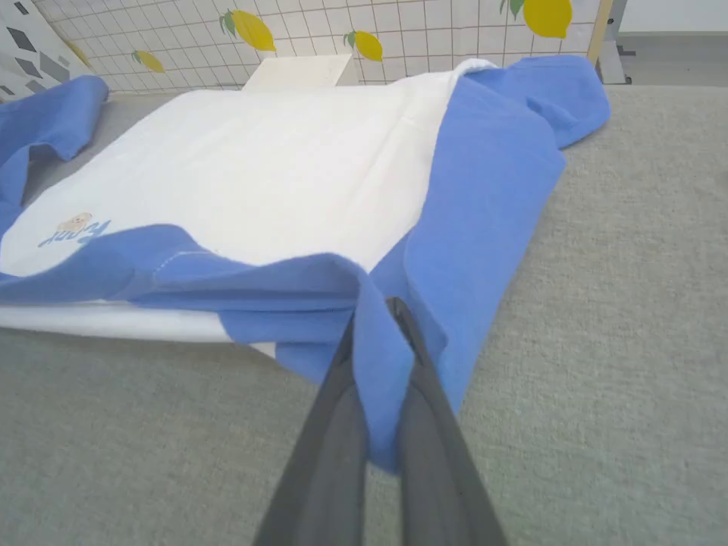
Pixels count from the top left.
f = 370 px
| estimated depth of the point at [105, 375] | 19 centimeters. |
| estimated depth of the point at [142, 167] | 31 centimeters. |
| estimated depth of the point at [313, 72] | 78 centimeters. |
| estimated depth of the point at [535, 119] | 22 centimeters. |
